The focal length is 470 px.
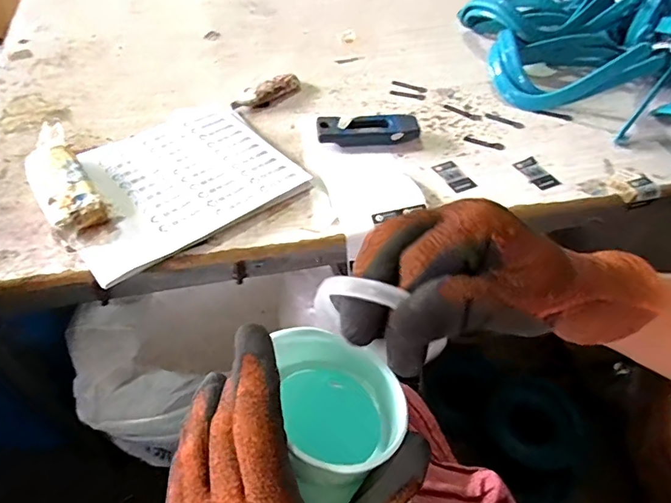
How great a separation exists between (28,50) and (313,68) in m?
0.466

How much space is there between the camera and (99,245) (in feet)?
1.543

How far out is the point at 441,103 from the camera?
0.714 m

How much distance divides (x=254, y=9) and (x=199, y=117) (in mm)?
368

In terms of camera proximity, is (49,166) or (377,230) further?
(49,166)

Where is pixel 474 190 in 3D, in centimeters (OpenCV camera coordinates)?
(17.2, -7.5, 59.1)

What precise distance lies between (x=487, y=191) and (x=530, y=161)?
8.6 cm

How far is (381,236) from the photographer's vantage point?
0.723 ft

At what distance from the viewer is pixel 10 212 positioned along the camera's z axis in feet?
1.682

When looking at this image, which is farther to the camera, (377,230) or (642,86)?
(642,86)

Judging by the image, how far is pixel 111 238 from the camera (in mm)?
478

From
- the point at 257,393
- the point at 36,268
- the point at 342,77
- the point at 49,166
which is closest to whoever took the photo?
the point at 257,393

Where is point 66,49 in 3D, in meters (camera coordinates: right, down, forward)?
(-0.438, -0.328, 0.745)

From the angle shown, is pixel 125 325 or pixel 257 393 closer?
pixel 257 393

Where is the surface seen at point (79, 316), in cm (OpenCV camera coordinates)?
(-32.0, 8.2, 57.3)

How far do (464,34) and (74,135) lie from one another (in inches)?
26.55

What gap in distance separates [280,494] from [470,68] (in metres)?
0.759

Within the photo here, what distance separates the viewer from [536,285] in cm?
21.4

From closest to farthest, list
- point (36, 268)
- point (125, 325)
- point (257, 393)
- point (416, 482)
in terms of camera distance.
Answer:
point (257, 393)
point (416, 482)
point (36, 268)
point (125, 325)

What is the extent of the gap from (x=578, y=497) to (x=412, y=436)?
81.9cm

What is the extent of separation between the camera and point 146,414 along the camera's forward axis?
21.73 inches

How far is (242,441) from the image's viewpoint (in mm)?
184

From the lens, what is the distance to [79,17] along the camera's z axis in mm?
820
